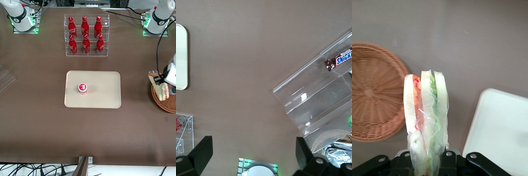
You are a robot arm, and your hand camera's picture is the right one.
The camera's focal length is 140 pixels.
The distance from the camera to the sandwich at (426, 120) comes out to 5in.
The z-distance from the camera to the tray at (503, 128) is 18in.
The estimated depth of the surface at (373, 147) from the camera is 19in.
The camera sees the empty basket at (360, 91) at a depth of 18in.
